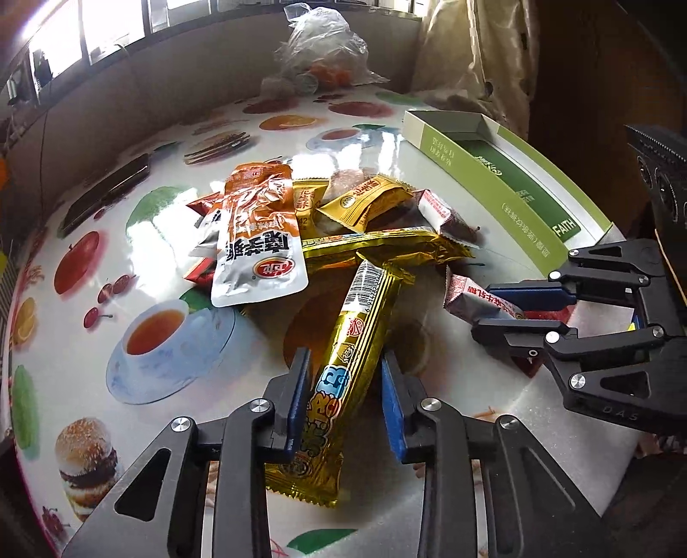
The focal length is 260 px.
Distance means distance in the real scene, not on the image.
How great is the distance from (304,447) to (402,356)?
7.4 centimetres

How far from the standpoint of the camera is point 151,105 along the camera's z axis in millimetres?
324

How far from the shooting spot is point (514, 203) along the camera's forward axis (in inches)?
6.98

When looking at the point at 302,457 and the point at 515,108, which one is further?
the point at 515,108

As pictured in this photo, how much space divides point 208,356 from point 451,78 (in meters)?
0.874

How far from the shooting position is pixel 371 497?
99 mm

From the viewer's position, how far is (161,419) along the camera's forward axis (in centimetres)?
11.2

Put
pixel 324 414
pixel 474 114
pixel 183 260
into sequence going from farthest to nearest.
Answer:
1. pixel 474 114
2. pixel 183 260
3. pixel 324 414

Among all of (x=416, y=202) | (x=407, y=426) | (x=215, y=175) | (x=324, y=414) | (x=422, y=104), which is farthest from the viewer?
(x=422, y=104)

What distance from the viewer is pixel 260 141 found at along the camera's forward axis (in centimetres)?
27.9

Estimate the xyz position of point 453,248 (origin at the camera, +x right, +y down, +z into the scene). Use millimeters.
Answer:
(72, -25, 158)

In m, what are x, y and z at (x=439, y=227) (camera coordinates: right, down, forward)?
(0.061, -0.038, 0.154)

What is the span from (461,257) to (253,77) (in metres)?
0.566

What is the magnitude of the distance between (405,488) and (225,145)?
1.238ft

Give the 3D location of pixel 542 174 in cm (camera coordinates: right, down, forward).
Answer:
(25.8, -14.6, 24.4)

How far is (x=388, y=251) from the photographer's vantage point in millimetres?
160

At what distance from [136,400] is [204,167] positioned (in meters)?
0.249

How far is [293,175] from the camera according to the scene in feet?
0.758

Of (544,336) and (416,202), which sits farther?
(416,202)

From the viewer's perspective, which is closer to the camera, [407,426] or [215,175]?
[407,426]

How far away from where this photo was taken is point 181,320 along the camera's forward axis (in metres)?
0.147

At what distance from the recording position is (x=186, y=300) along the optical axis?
15.5cm

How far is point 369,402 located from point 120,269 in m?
0.223
